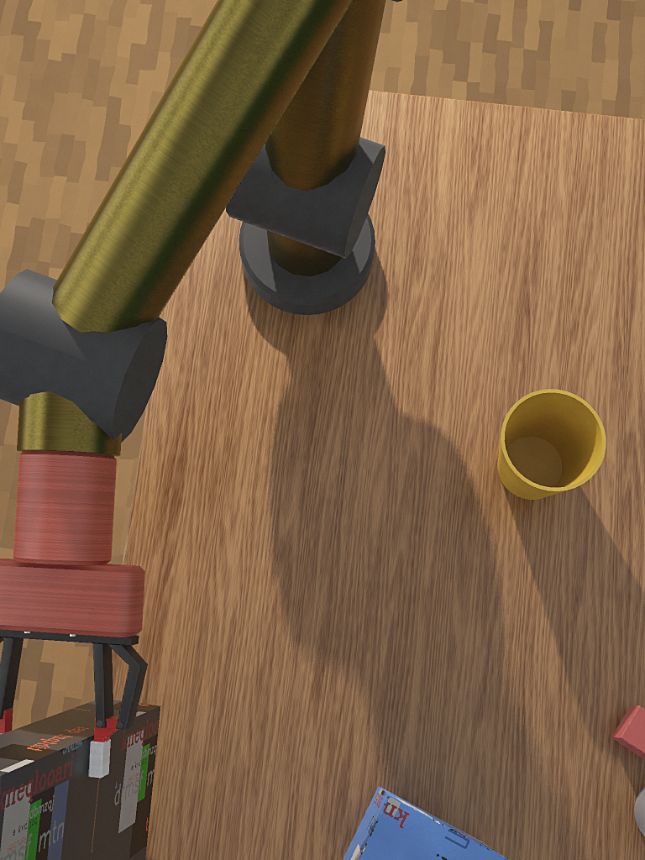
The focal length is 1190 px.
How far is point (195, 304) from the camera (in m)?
1.118
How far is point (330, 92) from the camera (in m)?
0.847
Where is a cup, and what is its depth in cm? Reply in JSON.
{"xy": [549, 444], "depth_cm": 108.3}
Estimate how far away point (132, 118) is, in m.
2.057
